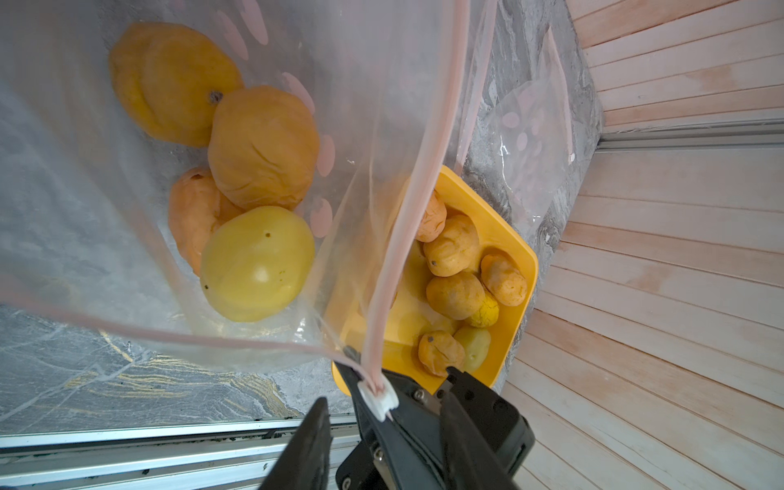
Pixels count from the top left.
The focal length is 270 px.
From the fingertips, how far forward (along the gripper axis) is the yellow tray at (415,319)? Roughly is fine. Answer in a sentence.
The remaining forward travel before the fingers are even with the yellow tray at (415,319) is 26 centimeters.
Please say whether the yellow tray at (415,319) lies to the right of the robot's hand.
yes
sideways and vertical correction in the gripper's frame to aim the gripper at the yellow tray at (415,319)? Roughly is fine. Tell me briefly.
Shift 5 centimeters to the right and 18 centimeters down.
